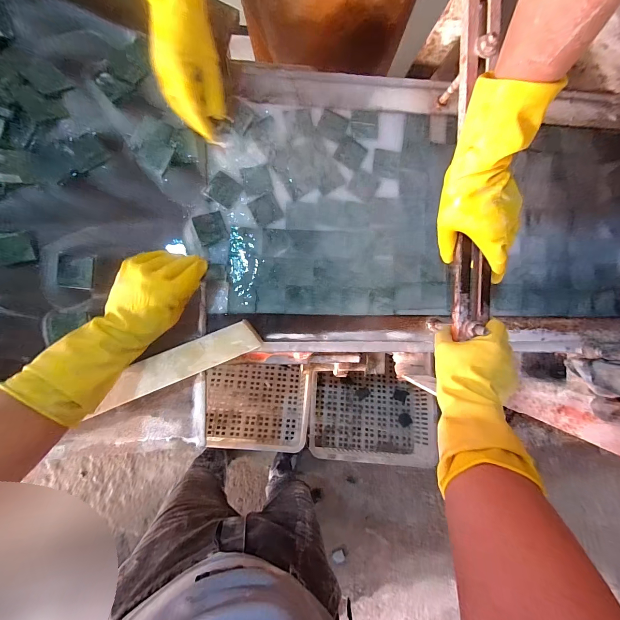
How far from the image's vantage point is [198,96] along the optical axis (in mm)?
401

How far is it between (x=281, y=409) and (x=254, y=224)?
719mm

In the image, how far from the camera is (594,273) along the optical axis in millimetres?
523

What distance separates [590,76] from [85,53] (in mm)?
894

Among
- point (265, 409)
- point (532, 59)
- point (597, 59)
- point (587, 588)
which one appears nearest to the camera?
point (587, 588)

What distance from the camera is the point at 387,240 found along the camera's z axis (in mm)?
509

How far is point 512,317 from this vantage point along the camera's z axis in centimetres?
52.6

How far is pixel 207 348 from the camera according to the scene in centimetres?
44.2

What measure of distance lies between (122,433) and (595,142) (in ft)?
3.075

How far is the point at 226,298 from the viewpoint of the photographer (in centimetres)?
48.9

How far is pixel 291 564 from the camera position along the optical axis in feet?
1.538

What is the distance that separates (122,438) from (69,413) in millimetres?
148

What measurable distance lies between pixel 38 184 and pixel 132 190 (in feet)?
0.404

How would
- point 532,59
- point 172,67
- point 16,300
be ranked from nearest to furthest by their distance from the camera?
point 532,59, point 172,67, point 16,300

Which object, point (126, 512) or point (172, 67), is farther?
point (126, 512)

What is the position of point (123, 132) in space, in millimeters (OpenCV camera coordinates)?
(-283, -269, 441)

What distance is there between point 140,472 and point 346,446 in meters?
0.767

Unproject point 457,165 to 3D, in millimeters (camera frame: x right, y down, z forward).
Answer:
(178, -175, 351)

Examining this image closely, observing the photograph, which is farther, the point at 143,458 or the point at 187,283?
the point at 143,458

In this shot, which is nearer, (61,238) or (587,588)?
(587,588)

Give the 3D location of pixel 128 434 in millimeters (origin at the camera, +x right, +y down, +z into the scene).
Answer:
(-289, 198, 464)

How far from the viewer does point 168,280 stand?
1.313 ft

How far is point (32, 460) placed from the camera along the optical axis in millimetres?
304
